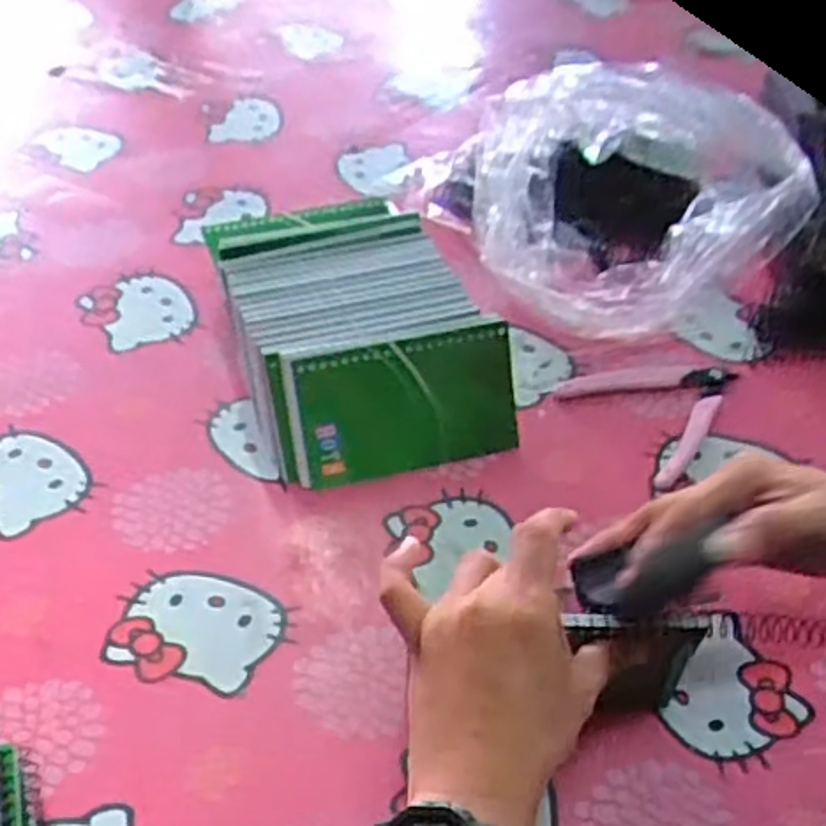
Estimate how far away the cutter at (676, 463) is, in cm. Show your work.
Opposite edges: (554, 396), (724, 396)
Physical span across the line of sight ≈ 10.9 cm
Apparent span = 724 − 554 = 170 px
Focal length ≈ 980 px
Depth = focal length × physical span ÷ apparent span = 980 × 10.9 ÷ 170 = 62.8 cm
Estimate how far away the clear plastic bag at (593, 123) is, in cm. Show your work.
Opposite edges: (508, 292), (747, 96)
Physical span across the line of sight ≈ 21.4 cm
Apparent span = √((747 − 508)² + (292 − 96)²) = 309 px
Depth = focal length × physical span ÷ apparent span = 980 × 21.4 ÷ 309 = 67.9 cm
